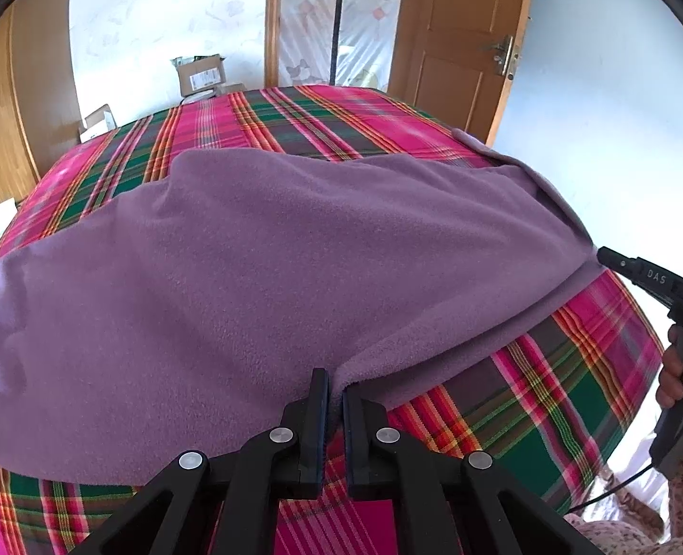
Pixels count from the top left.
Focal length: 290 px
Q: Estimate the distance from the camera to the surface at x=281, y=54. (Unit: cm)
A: approximately 129.0 centimetres
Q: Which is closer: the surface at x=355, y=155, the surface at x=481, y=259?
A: the surface at x=481, y=259
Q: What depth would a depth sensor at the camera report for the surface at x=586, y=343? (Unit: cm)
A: approximately 15.6 centimetres
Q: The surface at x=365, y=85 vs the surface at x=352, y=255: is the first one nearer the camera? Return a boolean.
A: false
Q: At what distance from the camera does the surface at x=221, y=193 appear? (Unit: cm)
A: approximately 16.3 centimetres
